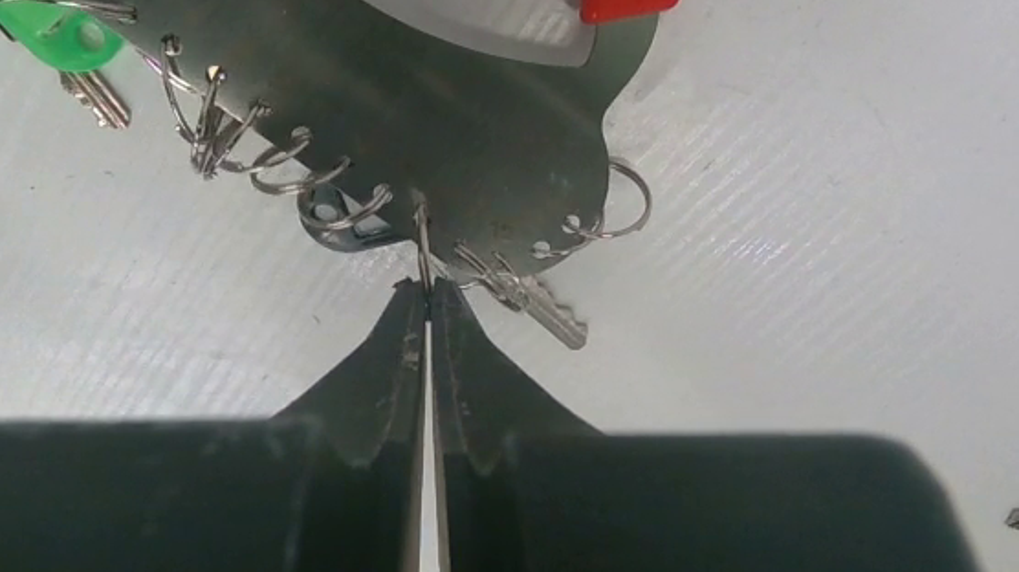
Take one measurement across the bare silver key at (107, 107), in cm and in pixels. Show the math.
Actual span ≈ 1.5 cm
Edge pixels: (75, 74), (126, 126)
Apparent span = √((126 - 75)² + (126 - 74)²) = 73 px
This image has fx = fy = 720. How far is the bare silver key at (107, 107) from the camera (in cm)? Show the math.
Depth = focal length · actual span / apparent span = 720 · 1.5 / 73 = 14.8 cm
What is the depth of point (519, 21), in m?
0.152
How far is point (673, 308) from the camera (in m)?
0.182
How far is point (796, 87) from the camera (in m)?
0.158
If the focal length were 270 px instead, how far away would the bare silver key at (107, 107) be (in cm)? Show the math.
Depth = focal length · actual span / apparent span = 270 · 1.5 / 73 = 5.5 cm
